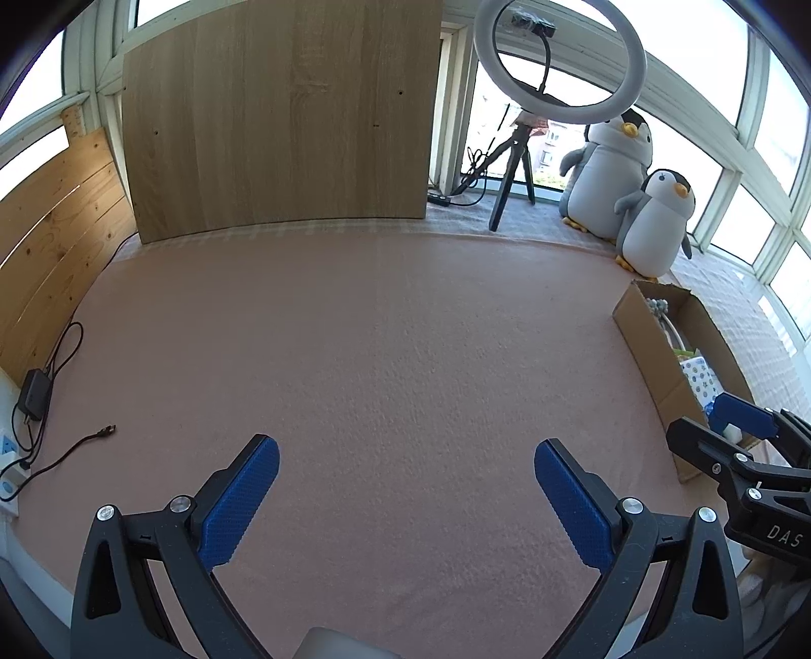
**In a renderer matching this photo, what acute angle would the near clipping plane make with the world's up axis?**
48 deg

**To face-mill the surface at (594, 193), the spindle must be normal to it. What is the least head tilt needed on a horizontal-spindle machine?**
9 deg

